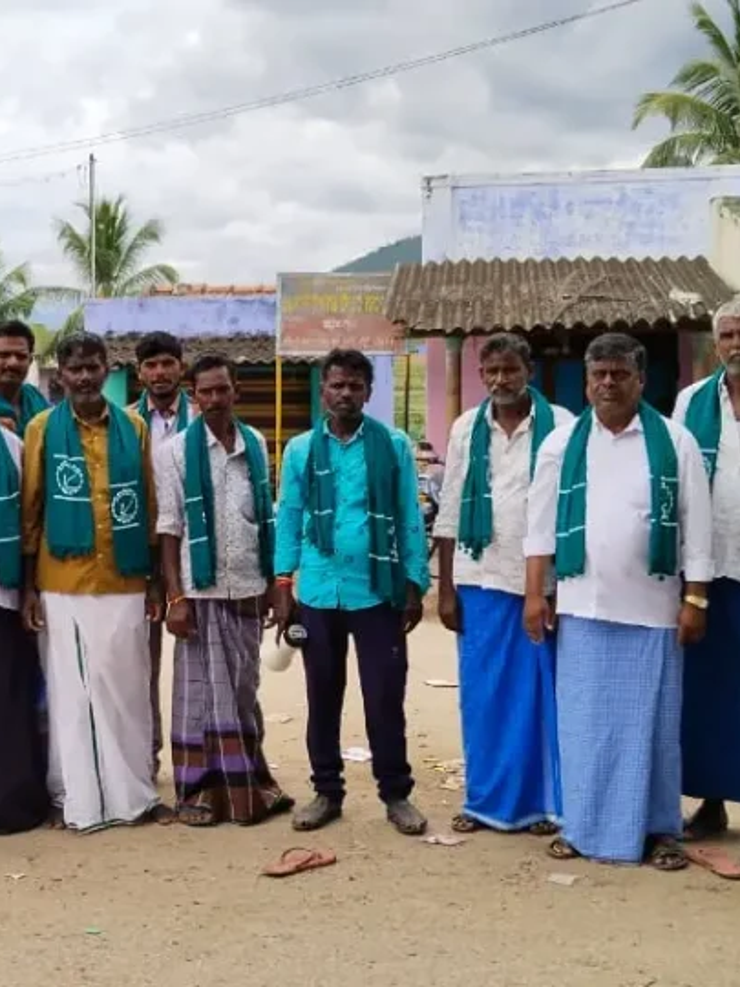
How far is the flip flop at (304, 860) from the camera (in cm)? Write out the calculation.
Edge pixels: (260, 873), (333, 853)
Actual size: about 25.0 cm
Size in pixels = sqrt((333 - 260)^2 + (873 - 853)^2) = 76 px
Focal length: about 1430 px
Distance from the camera = focal length * actual size / size in pixels = 1430 * 25.0 / 76 = 470.4 cm
